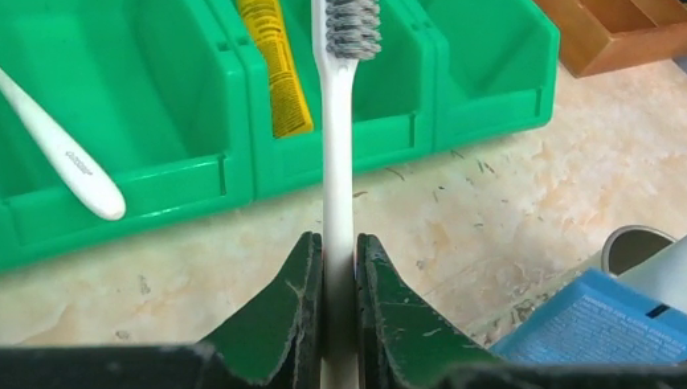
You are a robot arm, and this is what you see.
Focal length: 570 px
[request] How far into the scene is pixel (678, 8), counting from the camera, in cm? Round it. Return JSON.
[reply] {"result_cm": 59}
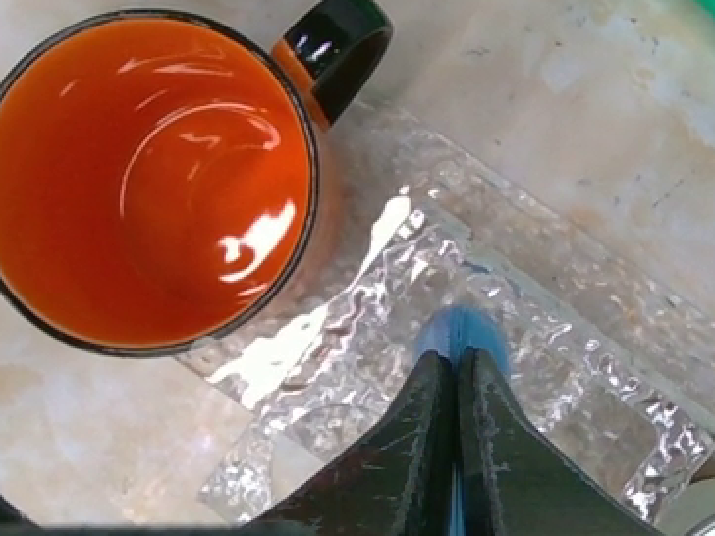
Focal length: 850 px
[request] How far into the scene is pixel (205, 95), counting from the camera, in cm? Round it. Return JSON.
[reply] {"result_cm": 29}
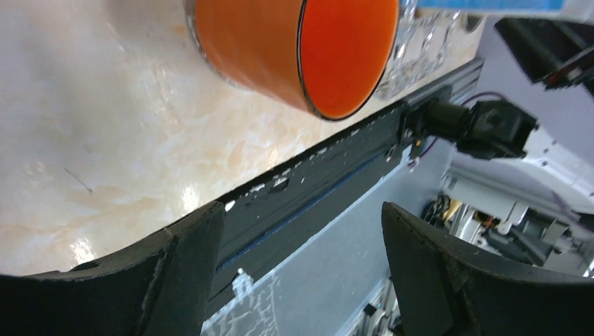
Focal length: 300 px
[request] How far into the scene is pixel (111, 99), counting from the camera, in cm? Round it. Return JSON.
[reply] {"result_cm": 16}
